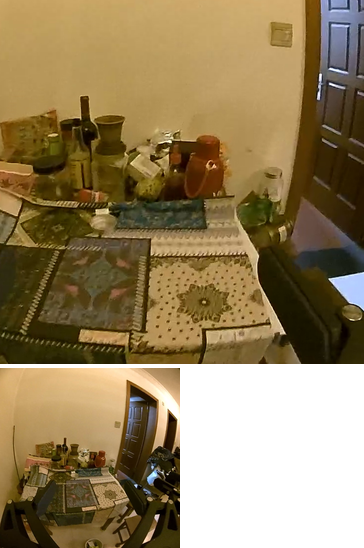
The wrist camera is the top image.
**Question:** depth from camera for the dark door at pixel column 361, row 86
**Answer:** 1524 mm

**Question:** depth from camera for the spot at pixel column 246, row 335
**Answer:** 453 mm

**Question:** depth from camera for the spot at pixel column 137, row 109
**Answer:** 995 mm

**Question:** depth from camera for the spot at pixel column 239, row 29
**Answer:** 903 mm

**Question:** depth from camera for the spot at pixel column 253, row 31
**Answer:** 908 mm

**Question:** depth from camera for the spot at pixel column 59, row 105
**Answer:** 958 mm

